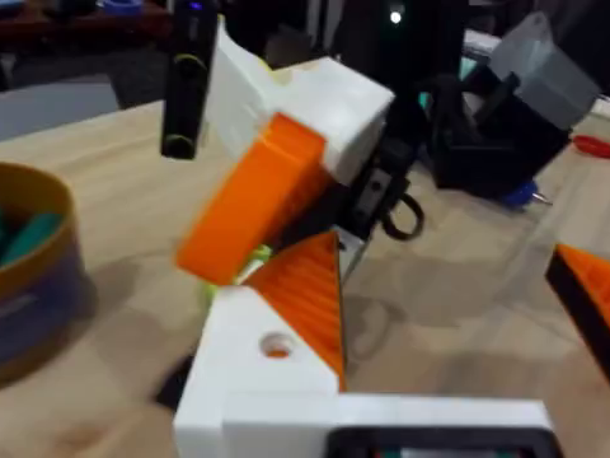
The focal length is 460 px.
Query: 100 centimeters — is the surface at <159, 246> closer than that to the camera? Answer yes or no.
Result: yes
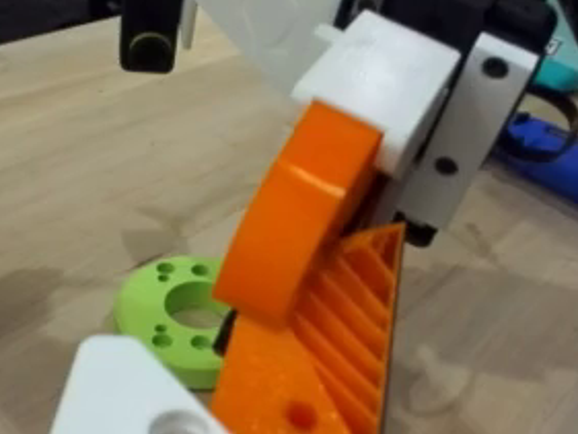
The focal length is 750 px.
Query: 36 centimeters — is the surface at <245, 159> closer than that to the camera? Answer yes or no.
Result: no
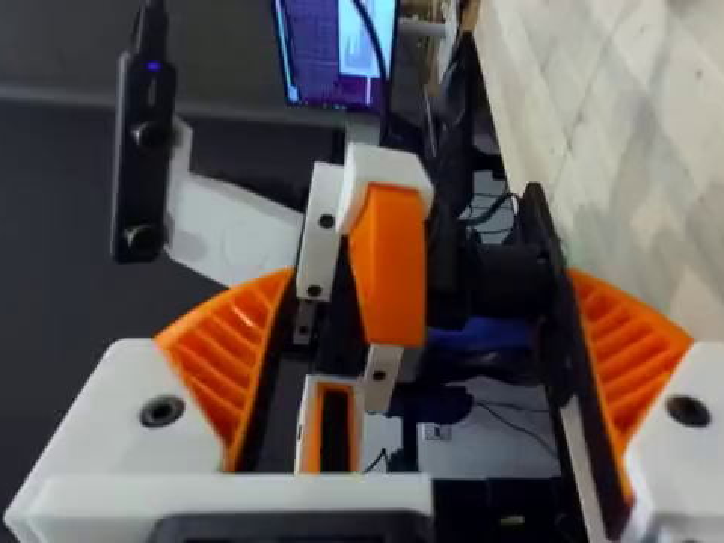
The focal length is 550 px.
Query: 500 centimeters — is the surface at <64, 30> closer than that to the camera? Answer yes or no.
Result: yes
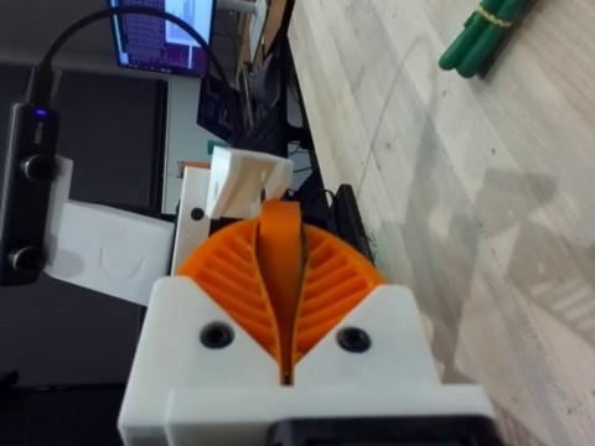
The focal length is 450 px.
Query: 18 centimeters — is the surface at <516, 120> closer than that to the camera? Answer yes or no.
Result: no
